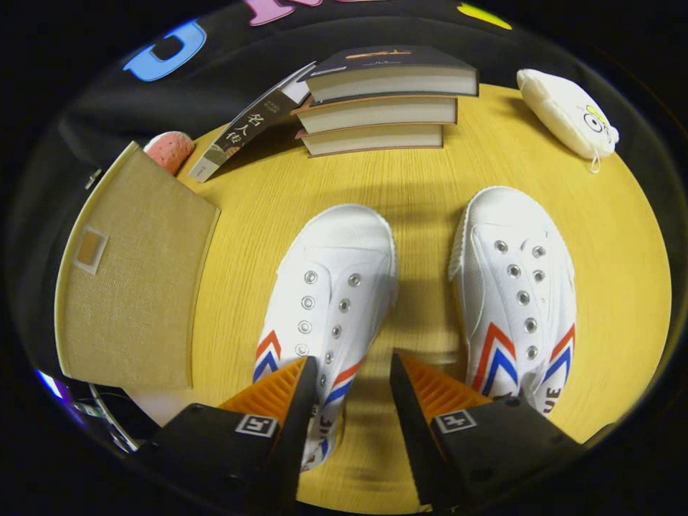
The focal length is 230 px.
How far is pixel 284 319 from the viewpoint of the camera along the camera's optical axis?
0.498ft

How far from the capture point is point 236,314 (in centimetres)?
22.0

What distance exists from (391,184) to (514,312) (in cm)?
17.8

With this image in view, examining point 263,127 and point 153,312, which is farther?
point 263,127

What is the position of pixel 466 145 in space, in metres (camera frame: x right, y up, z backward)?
(0.141, 0.153, -0.219)

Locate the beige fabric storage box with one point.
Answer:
(132, 287)

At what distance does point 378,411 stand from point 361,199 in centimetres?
21.9

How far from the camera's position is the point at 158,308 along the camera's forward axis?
188mm

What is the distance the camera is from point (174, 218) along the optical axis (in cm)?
21.7

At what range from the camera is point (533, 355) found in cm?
8.6

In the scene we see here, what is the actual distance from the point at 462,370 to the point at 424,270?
9.6 cm

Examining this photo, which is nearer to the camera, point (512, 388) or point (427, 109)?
point (512, 388)

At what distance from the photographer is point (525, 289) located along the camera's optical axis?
0.103 metres

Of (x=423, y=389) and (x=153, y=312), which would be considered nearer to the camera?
(x=423, y=389)

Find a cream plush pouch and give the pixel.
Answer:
[566,111]

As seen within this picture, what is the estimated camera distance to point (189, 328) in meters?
0.227

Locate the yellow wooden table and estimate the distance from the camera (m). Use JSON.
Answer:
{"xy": [418, 179], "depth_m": 0.218}

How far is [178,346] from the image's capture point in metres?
0.204

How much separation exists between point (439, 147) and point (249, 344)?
316 millimetres

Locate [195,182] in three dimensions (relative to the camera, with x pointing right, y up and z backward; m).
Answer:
(-0.302, 0.178, -0.385)
